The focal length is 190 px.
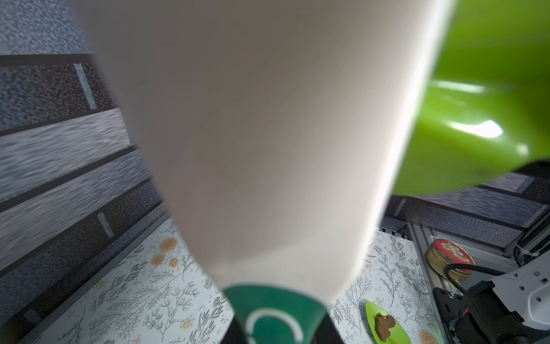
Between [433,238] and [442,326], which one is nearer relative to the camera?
[442,326]

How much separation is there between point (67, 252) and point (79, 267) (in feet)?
0.148

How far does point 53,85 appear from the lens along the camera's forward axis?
0.302 m

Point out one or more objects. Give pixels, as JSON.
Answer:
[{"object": "white brush", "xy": [268, 148]}]

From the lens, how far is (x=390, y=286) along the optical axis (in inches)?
18.62

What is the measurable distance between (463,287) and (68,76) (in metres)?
0.906

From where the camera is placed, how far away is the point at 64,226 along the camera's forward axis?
0.359 m

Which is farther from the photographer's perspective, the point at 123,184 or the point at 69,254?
the point at 123,184

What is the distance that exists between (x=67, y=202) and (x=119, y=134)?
0.150m

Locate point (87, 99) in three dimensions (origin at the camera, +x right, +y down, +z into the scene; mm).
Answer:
(-344, -121, 348)

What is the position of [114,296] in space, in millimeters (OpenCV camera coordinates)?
(-325, 233, 382)

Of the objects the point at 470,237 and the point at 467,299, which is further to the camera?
the point at 470,237

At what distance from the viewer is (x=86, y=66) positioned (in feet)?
1.099

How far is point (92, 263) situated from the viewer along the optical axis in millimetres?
423

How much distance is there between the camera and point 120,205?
1.492ft

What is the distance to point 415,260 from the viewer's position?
0.543 metres

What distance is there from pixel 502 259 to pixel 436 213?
220 mm

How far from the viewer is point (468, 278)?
47.9 centimetres
